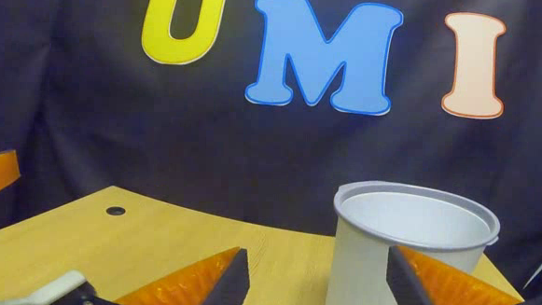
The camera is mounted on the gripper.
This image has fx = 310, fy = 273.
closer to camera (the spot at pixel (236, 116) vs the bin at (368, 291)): the bin at (368, 291)
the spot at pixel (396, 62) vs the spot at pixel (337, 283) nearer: the spot at pixel (337, 283)
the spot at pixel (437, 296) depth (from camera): 9 centimeters
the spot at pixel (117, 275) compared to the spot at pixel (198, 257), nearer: the spot at pixel (117, 275)
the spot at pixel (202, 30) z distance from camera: 69 centimeters
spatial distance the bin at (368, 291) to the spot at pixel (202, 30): 72 centimeters
